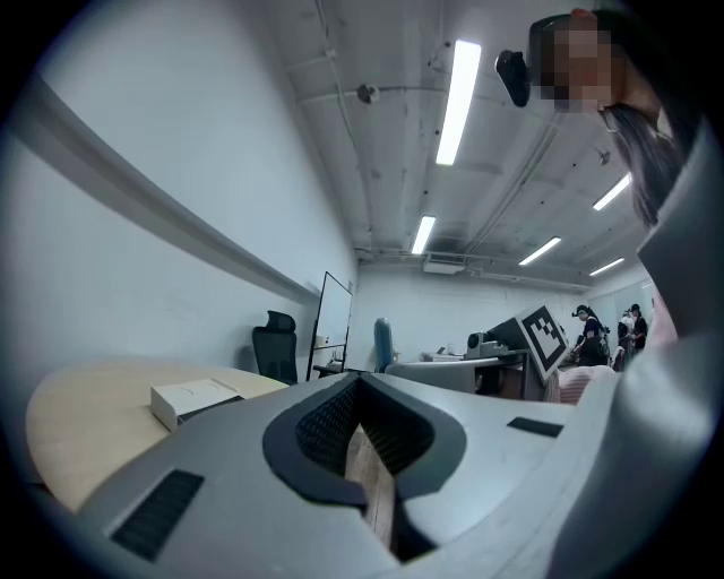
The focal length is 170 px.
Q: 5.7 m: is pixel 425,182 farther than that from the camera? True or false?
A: false
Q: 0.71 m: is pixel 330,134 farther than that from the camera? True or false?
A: true
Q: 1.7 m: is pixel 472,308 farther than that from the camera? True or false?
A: true
